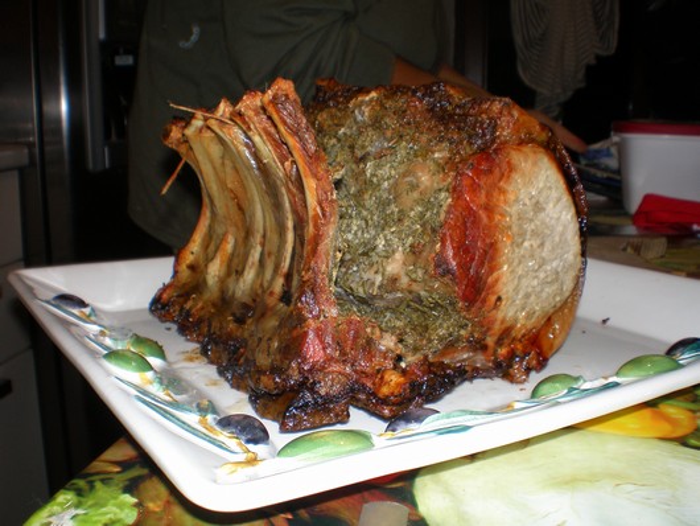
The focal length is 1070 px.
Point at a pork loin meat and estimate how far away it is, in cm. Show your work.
Position in the image: (373, 246)
Edges: (175, 262), (583, 234)
Size in pixels = sqrt((583 - 175)**2 + (262 - 234)**2) = 409 px
True size ~ 23.0 cm
Depth = focal length * true size / size in pixels = 1070 * 23.0 / 409 = 60.2 cm
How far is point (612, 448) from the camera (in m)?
0.532
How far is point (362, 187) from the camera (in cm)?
62.0
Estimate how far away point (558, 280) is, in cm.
62.0
